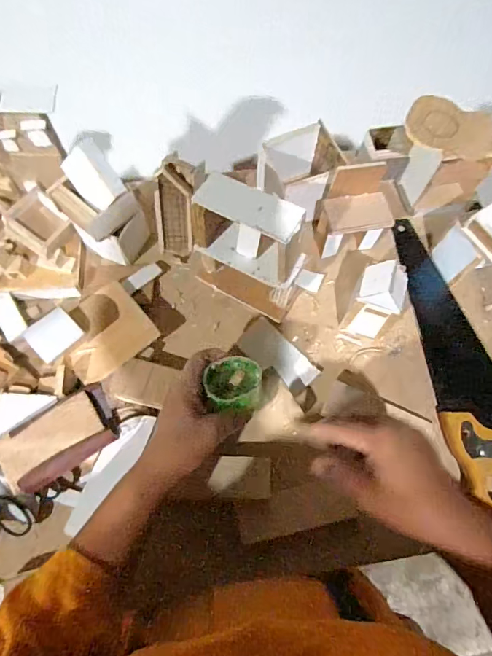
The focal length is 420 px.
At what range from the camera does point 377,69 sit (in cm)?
100.4

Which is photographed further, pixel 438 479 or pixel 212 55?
pixel 212 55

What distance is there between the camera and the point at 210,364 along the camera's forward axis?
43.3cm

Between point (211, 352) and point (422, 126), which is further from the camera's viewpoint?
point (422, 126)

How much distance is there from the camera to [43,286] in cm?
53.1

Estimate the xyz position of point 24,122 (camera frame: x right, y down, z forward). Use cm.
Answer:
(-23.0, -21.2, 45.5)

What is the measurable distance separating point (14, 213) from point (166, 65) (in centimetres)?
61.1

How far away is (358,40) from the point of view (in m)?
0.984

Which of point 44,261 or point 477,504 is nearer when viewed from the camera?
point 477,504

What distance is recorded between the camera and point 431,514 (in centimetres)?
30.8

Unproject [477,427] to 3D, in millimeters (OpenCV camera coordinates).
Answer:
(255, 110, 459)

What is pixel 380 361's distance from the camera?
1.665ft

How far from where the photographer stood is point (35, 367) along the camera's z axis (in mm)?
498

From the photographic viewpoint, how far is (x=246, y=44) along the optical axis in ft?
3.181

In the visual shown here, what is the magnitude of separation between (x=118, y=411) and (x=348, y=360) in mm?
275

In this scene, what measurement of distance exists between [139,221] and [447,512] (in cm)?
48.4

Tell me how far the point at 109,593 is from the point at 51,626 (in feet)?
0.141

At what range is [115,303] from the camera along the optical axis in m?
0.508

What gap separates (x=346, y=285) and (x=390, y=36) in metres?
0.749

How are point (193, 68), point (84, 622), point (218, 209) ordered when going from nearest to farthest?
point (84, 622) → point (218, 209) → point (193, 68)

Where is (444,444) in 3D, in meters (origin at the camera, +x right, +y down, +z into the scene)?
(0.219, 0.130, 0.462)

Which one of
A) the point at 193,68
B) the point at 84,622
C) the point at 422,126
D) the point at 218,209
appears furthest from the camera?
the point at 193,68

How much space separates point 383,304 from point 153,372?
0.869ft
